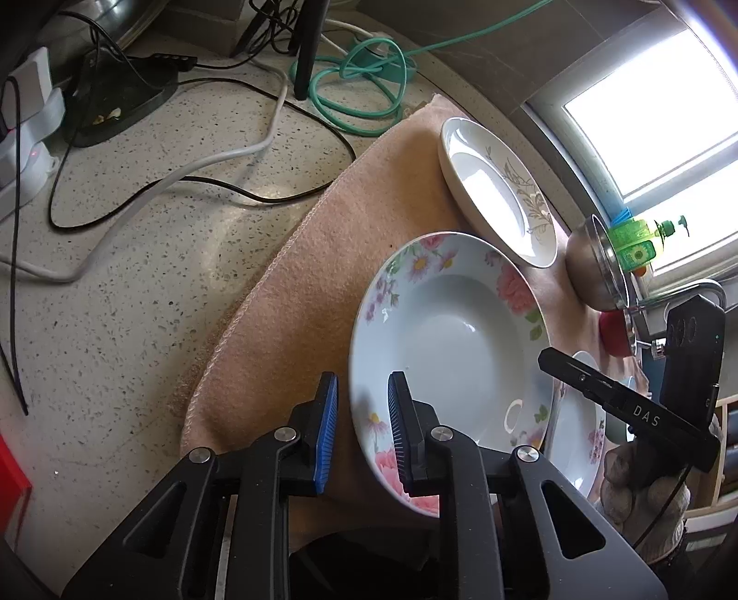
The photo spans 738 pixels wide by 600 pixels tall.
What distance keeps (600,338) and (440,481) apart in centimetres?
42.5

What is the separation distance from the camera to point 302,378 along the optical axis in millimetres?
130

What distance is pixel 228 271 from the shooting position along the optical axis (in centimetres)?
15.0

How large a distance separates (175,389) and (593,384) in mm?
249

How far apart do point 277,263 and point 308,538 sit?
155 millimetres

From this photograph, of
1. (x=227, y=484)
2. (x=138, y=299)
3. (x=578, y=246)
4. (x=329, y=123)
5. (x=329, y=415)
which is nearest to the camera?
(x=227, y=484)

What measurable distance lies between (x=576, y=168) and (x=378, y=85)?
0.421 metres

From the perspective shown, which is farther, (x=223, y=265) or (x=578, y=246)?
(x=578, y=246)

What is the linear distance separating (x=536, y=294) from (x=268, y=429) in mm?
249

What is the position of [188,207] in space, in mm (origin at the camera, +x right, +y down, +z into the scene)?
(-111, -62, 147)

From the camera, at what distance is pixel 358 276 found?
0.510 ft

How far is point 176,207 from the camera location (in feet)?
0.470

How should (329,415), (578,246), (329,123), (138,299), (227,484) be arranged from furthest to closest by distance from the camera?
(578,246), (329,123), (138,299), (329,415), (227,484)

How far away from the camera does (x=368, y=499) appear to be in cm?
12.8

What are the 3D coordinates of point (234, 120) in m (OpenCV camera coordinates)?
(-0.105, -0.150, 0.177)

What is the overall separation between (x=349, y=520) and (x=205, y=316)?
142mm

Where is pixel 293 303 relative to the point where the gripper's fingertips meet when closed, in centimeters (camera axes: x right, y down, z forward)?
(-3.4, -3.6, 0.4)

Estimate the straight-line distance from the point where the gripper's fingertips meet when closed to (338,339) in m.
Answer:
0.025

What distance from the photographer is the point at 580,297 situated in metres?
0.291

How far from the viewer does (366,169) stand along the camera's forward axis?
0.175 meters

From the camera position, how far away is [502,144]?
254 millimetres

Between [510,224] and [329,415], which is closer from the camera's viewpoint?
[329,415]

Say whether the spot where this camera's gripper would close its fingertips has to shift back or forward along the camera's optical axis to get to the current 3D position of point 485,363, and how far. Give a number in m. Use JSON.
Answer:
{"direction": "forward", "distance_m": 0.047}

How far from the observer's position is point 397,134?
0.196 metres

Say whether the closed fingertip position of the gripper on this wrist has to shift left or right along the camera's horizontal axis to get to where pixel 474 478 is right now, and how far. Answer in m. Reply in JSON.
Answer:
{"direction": "right", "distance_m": 0.028}

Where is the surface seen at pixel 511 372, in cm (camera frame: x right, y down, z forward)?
(10.5, 4.8, 18.0)
